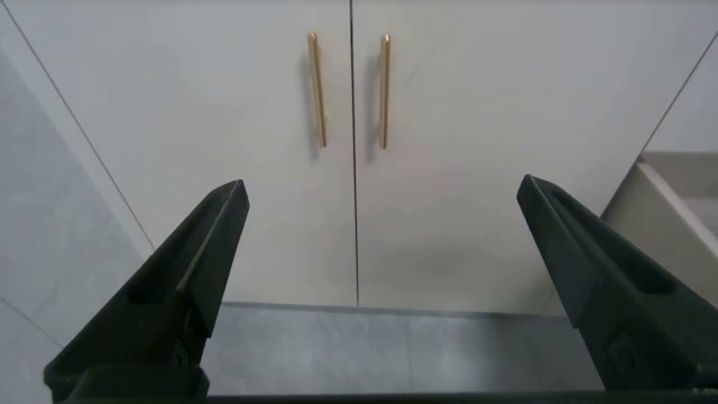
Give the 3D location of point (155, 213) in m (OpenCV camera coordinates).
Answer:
(-0.362, 0.014, 0.655)

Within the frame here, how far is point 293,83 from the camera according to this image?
1.518 ft

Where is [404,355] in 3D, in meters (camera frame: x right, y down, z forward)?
(0.115, 0.361, 0.884)

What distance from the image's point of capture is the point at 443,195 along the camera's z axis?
585 millimetres

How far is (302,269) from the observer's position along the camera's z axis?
751 mm

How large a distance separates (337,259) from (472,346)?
0.437 metres

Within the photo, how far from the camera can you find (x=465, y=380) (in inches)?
32.81

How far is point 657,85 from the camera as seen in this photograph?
439mm

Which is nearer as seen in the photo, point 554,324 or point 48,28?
point 48,28

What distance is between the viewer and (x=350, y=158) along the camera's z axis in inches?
21.35

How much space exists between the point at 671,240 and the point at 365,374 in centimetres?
65.0

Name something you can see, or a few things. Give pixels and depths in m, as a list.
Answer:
- closed cabinet doors (449, 168): 0.546 m

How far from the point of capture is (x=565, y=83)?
44.3 cm

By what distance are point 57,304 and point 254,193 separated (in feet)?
1.133

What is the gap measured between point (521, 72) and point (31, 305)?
2.410 ft

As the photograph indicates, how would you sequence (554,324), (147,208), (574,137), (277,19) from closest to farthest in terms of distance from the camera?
(277,19) < (574,137) < (147,208) < (554,324)

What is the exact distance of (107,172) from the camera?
23.28 inches

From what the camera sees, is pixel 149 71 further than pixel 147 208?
No
